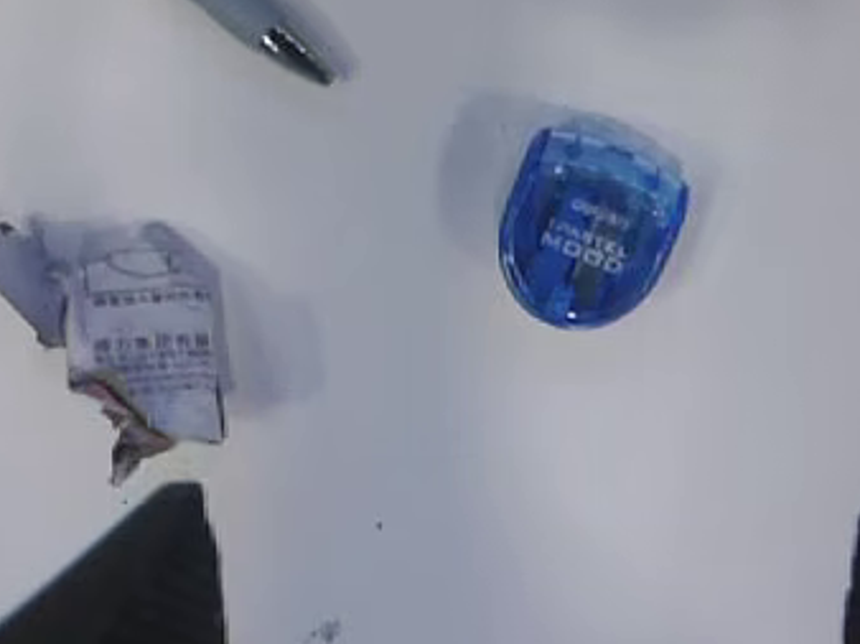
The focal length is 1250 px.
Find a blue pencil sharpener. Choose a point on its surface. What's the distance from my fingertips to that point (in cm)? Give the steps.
Where the fingertips would meet: pixel (526, 513), depth ≈ 12.1 cm
Blue pencil sharpener: pixel (594, 217), depth ≈ 26.1 cm
Forward = object depth - fingertip depth = 26.1 - 12.1 = 14.0 cm
Right of the fingertips ≈ 1.3 cm
Down from the fingertips ≈ -3.2 cm
Distance = sqrt(forward^2 + right^2 + down^2) = sqrt(14.0^2 + 1.3^2 + (-3.2)^2) = 14.4 cm
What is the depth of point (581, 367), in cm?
28.3
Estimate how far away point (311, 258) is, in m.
0.280
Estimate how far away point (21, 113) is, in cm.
27.6
